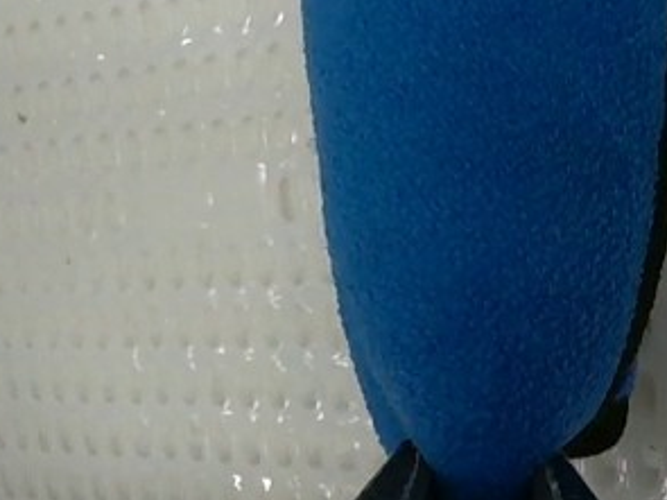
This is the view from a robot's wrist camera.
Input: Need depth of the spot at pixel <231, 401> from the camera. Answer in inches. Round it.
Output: 10 inches
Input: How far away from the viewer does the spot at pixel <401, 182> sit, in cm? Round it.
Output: 14 centimetres
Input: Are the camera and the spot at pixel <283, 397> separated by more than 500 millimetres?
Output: no
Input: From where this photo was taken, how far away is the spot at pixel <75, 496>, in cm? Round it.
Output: 28 centimetres
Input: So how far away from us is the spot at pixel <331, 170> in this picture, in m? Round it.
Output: 0.14 metres
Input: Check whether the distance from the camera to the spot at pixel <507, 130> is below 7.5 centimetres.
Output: no
